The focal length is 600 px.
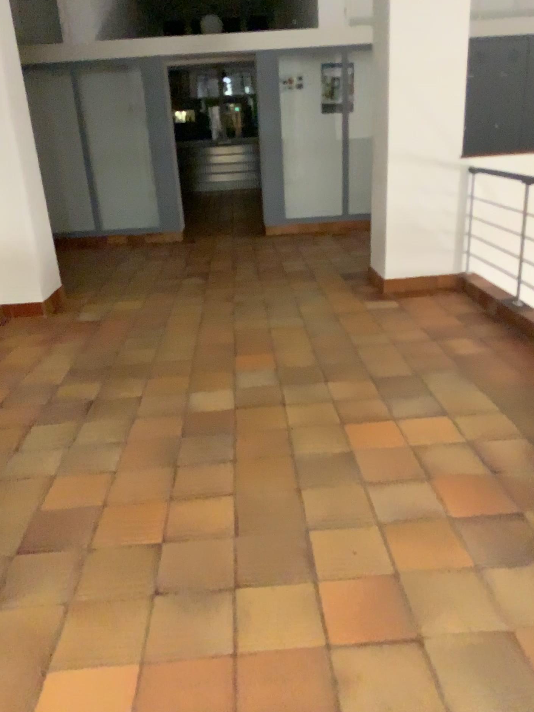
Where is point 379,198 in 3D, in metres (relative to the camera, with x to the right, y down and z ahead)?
(0.89, -1.24, 4.69)

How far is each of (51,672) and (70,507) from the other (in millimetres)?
769

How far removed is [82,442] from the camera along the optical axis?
2.80 m

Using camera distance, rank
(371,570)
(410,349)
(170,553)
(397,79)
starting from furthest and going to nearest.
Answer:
(397,79) → (410,349) → (170,553) → (371,570)

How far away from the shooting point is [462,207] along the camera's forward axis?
186 inches

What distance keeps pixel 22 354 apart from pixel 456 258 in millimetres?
3391

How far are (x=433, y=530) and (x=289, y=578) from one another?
0.54 metres

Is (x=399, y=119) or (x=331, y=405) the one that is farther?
(x=399, y=119)

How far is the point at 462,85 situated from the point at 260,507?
3.71 m

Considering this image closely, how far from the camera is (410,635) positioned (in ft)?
5.42

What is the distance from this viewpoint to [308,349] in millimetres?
3761

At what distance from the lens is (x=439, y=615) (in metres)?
1.71

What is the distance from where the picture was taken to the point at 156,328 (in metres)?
4.27

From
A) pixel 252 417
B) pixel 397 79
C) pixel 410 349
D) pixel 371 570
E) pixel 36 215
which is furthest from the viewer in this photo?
pixel 36 215

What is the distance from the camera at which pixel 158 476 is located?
248 centimetres

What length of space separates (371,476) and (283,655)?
914 millimetres

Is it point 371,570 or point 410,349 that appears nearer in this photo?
point 371,570

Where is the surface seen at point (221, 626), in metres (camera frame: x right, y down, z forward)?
(-0.13, 0.78, 1.72)

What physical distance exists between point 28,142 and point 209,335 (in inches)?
85.4

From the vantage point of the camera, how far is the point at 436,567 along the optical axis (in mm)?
1891

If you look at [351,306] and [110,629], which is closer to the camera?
[110,629]

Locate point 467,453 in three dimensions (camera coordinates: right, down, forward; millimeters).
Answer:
(837, 408, 2491)

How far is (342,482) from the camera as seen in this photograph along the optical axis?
7.77 ft
